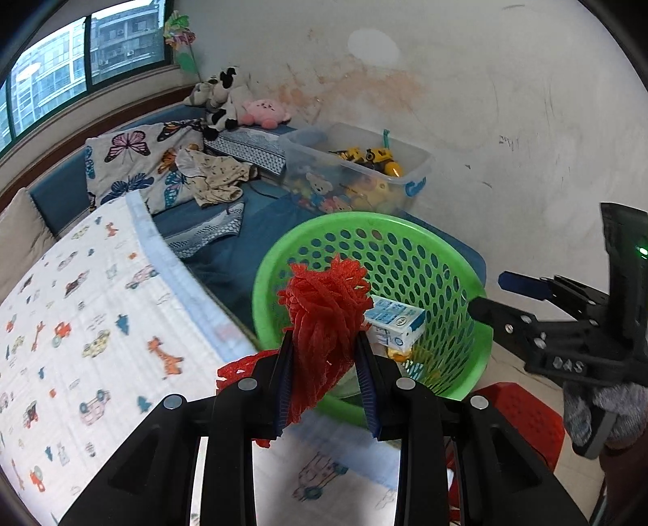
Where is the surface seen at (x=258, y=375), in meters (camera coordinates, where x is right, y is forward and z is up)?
(-0.024, 0.084, -0.036)

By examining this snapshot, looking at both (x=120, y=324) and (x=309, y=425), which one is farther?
(x=120, y=324)

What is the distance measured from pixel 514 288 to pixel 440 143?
2.233 ft

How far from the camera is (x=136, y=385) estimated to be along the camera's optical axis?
0.17 metres

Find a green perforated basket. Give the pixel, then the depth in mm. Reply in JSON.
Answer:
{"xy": [405, 251], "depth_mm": 350}

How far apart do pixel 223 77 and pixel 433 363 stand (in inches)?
50.99

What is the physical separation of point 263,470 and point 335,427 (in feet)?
0.22

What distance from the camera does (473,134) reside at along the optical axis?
1.882 ft

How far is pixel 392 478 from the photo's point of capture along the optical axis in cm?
13.8

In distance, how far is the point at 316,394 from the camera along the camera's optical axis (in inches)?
4.39

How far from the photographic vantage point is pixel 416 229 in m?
0.33

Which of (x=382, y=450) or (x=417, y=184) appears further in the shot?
(x=417, y=184)

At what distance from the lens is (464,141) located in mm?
609

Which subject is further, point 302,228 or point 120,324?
point 302,228

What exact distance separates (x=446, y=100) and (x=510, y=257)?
0.58 meters

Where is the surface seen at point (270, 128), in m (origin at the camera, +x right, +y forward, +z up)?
(-0.228, 0.929, 0.639)

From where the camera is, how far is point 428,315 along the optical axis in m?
0.36

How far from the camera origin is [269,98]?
3.094ft
